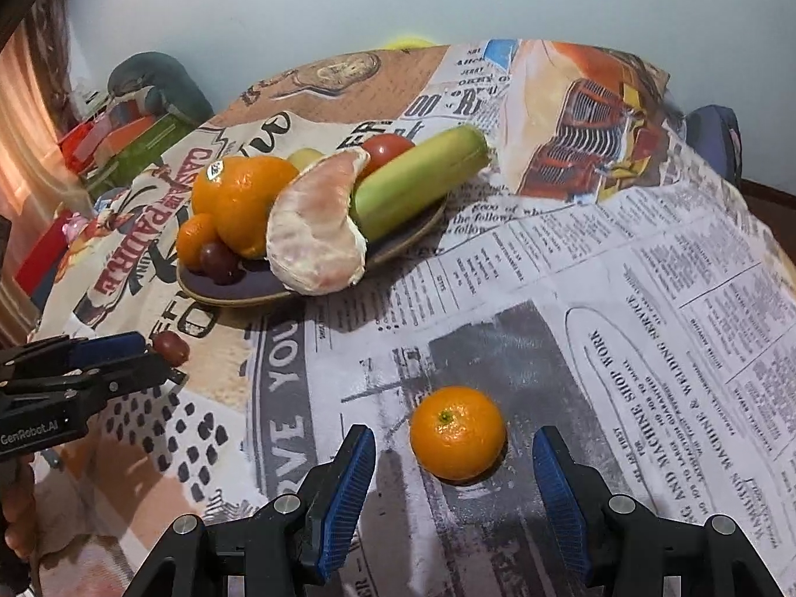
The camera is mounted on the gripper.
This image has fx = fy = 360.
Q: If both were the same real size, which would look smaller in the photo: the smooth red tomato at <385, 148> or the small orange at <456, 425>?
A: the smooth red tomato
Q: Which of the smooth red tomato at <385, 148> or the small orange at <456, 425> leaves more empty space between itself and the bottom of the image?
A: the smooth red tomato
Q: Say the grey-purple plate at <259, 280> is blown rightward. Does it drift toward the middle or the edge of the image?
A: the middle
